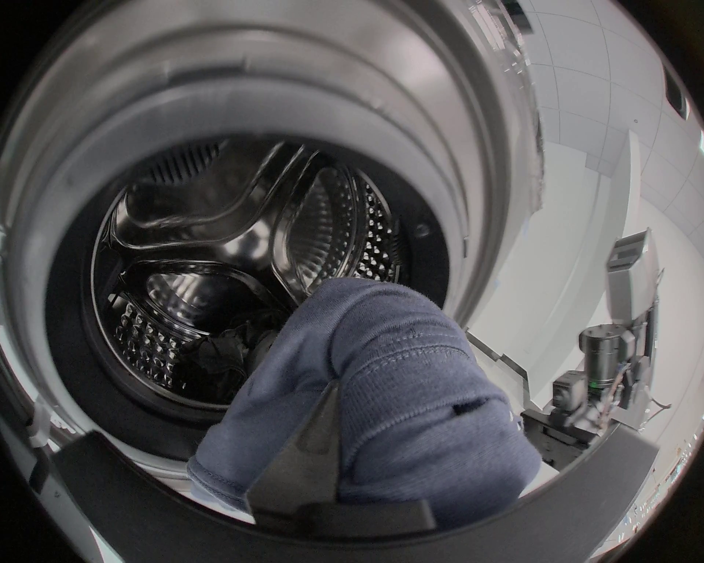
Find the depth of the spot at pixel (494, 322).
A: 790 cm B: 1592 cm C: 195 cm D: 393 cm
C
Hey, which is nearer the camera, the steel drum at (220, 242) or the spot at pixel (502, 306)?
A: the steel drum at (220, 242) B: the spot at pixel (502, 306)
A
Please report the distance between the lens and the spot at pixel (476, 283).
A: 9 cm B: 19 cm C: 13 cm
B
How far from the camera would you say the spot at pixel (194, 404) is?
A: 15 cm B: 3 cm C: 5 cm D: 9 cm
A
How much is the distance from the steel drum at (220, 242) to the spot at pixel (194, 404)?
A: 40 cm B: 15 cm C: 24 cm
C
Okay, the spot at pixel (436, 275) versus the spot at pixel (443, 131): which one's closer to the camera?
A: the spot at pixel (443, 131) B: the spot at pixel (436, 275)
A
